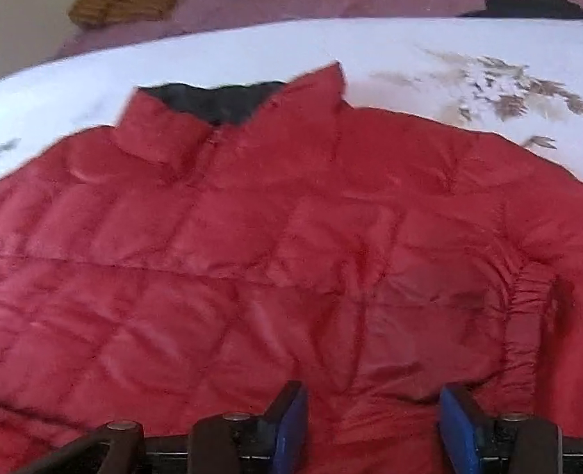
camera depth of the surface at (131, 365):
8.5 inches
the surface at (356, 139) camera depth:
13.1 inches
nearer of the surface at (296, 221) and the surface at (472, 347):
the surface at (472, 347)
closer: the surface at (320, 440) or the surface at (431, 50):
the surface at (320, 440)
